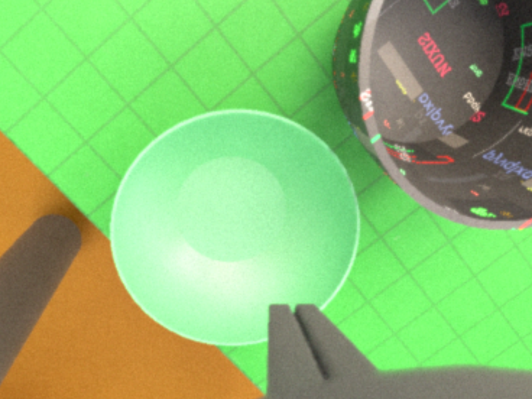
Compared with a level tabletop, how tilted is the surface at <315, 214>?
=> about 46 degrees
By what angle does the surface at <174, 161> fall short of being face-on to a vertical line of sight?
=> about 44 degrees
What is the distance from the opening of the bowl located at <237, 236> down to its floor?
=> about 1.2 in
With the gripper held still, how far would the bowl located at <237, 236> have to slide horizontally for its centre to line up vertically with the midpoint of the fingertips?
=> about 0.3 in
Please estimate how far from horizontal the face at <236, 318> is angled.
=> about 63 degrees
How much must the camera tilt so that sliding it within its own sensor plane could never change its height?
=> about 18 degrees
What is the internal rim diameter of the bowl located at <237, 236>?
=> about 3.6 in
